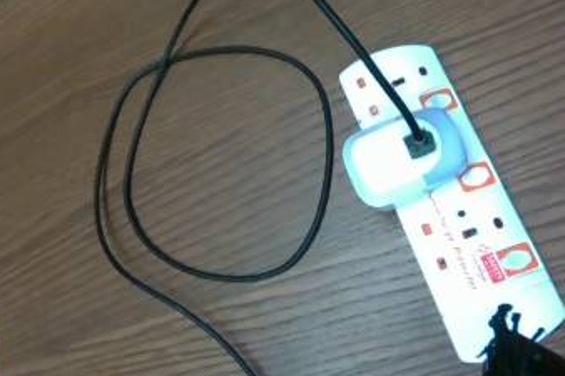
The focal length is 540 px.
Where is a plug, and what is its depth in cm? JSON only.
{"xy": [400, 167], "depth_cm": 32.3}
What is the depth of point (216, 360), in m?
0.402
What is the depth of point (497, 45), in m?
0.370
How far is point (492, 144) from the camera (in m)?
0.358
